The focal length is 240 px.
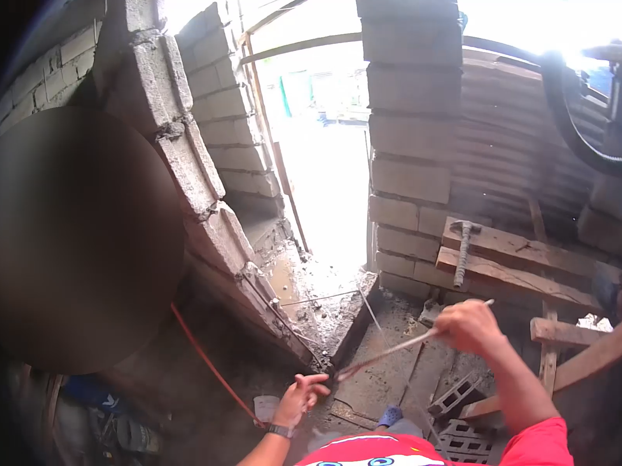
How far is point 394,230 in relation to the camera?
1.304 m

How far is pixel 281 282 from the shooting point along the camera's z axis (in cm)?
167.3

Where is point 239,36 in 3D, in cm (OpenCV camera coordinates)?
(-45.6, -111.5, 97.8)

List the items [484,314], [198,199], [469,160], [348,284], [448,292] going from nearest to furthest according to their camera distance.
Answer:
[484,314], [198,199], [469,160], [448,292], [348,284]

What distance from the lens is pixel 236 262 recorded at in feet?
2.077

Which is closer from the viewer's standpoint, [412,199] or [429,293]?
[412,199]

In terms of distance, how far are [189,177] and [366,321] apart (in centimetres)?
133.8

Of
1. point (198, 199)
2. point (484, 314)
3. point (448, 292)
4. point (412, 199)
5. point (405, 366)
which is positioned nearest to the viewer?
point (484, 314)

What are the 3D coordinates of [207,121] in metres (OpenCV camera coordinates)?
(-0.777, -0.801, 1.481)

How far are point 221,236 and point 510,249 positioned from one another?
92.6 centimetres

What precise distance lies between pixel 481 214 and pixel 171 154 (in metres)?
1.245

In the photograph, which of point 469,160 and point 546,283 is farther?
point 469,160

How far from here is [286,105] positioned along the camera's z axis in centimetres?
597.7

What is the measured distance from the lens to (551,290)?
452mm

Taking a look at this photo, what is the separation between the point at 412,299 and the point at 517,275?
1.114 m

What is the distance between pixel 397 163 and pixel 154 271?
48.81 inches

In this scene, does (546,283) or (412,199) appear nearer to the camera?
(546,283)

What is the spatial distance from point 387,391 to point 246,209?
67.86 inches

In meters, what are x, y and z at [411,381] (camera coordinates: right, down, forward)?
(0.581, 0.910, 1.142)

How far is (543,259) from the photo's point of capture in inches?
21.37

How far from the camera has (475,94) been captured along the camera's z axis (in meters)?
0.675

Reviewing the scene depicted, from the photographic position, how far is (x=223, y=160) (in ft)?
5.607

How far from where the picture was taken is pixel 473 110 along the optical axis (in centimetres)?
72.9
